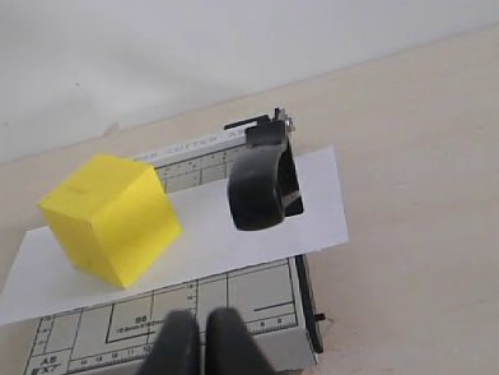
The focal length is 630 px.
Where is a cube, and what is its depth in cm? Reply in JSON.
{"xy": [111, 218], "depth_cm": 39.4}
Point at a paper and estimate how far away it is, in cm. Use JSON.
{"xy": [43, 286], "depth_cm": 44.6}
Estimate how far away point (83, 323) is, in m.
0.40
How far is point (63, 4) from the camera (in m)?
0.61
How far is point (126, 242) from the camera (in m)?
0.41
